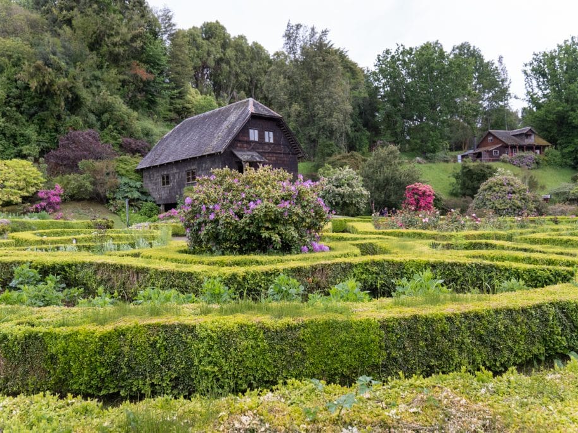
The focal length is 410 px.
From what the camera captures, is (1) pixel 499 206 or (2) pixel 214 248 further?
(1) pixel 499 206

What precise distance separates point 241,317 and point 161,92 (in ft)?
138

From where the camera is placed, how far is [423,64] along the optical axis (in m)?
51.8

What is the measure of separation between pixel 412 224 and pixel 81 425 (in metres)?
14.2

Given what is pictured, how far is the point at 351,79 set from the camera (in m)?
57.1

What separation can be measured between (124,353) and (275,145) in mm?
24298

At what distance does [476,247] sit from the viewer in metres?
9.38

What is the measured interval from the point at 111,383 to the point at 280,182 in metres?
5.72

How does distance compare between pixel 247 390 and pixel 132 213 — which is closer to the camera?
pixel 247 390

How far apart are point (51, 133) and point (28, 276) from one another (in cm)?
2843

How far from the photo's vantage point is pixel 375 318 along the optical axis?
11.8 feet

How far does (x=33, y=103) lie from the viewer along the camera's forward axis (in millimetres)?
30687

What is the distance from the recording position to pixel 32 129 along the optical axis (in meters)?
29.7

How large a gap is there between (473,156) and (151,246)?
51028 mm

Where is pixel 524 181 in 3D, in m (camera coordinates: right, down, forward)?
(21.34, -3.16, 37.48)

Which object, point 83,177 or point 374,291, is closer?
point 374,291

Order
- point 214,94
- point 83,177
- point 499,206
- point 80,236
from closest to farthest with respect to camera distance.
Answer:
point 80,236 → point 499,206 → point 83,177 → point 214,94

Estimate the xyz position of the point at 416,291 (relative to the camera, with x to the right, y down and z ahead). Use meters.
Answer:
(1.61, 0.94, 5.19)

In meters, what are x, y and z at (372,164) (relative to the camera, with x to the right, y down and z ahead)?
(5.82, -3.65, 28.81)

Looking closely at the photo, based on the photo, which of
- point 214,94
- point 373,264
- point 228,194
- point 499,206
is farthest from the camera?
point 214,94

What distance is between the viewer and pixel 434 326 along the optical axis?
146 inches

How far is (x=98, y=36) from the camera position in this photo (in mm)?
37247

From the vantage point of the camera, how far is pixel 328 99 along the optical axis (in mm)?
40875
